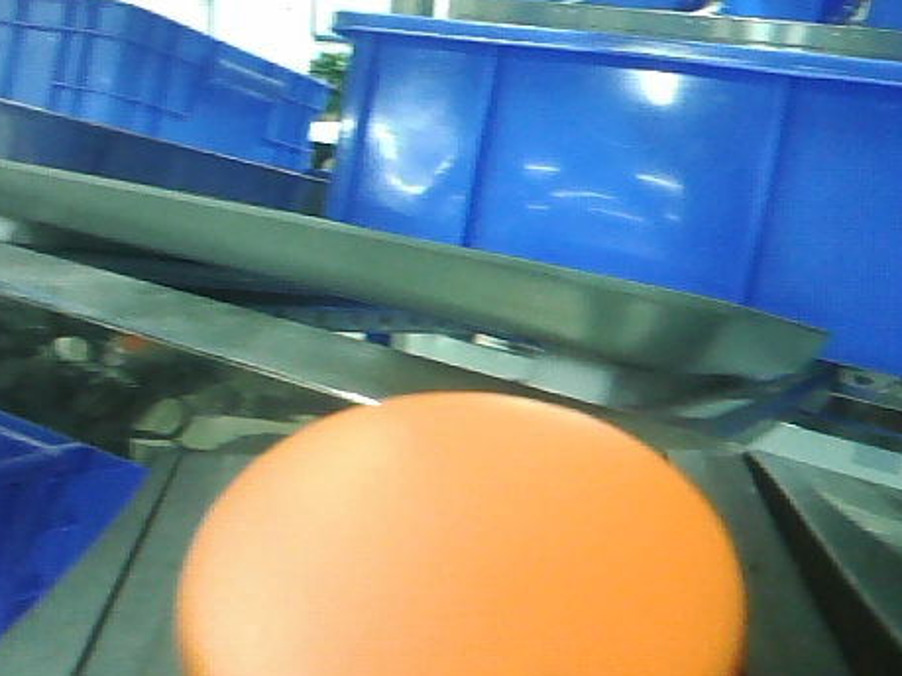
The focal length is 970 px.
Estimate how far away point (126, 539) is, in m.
0.09
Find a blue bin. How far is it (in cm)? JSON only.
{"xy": [840, 195], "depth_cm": 57.2}
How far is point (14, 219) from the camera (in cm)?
39.1
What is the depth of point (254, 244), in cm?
32.7
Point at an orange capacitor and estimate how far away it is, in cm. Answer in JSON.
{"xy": [447, 578], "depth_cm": 7.2}
